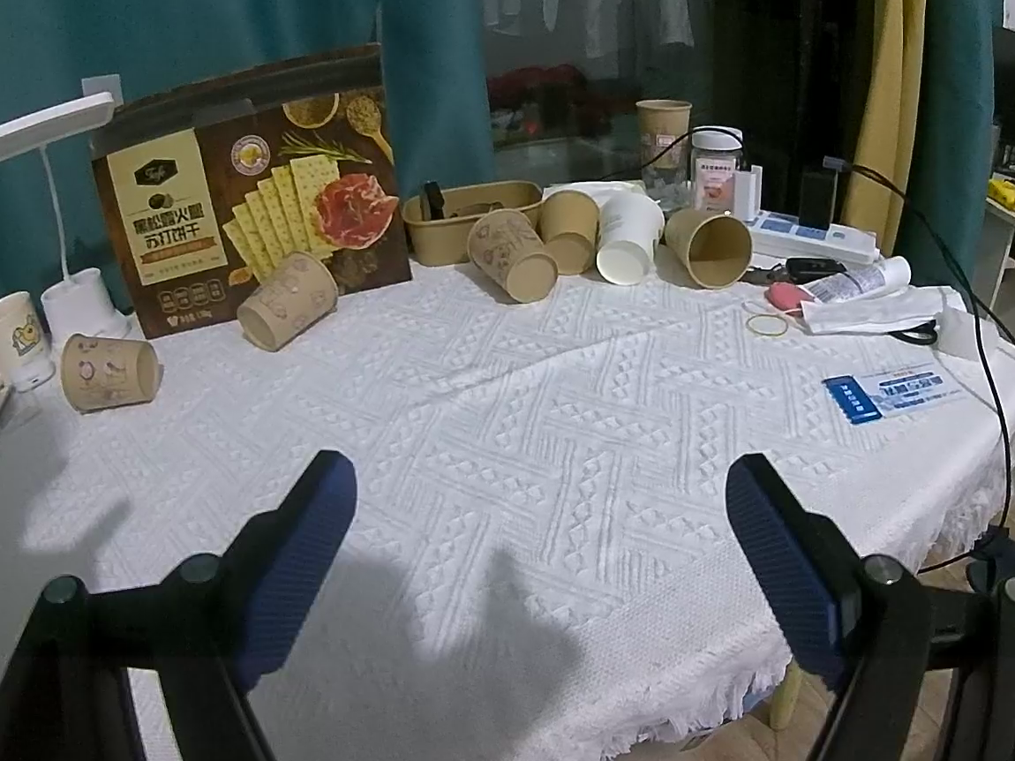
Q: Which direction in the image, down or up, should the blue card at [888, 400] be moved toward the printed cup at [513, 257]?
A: up
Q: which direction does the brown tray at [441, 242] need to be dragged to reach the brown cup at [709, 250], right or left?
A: right
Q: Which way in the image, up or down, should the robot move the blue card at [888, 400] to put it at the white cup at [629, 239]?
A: up
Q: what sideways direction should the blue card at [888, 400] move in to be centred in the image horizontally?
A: left
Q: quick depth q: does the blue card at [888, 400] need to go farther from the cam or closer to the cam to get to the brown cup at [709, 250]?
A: farther
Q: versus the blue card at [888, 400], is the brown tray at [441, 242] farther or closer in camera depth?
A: farther
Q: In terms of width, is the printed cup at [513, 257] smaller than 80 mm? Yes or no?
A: yes
